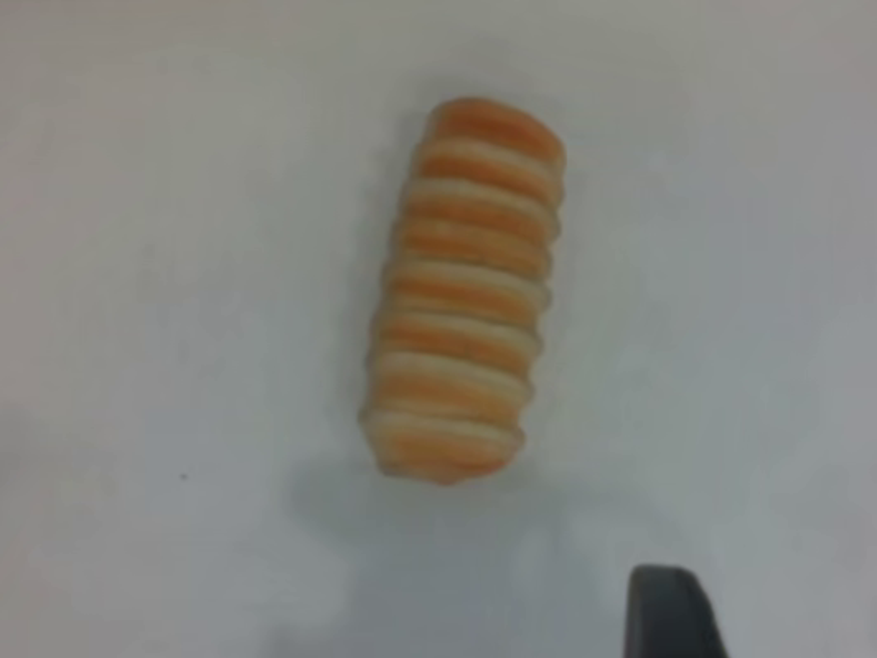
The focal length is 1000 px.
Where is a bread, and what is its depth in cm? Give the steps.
Position in the image: (455, 345)
Edge pixels: (429, 481), (500, 105)
Apparent size = √((500 - 429)² + (481 - 105)²) = 383 px
Physical size ≈ 14.2 cm
Depth = focal length · physical size / apparent size = 1000 · 14.2 / 383 = 37.1 cm
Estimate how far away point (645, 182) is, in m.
0.422
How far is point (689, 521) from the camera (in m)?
0.408
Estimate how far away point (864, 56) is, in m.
0.451
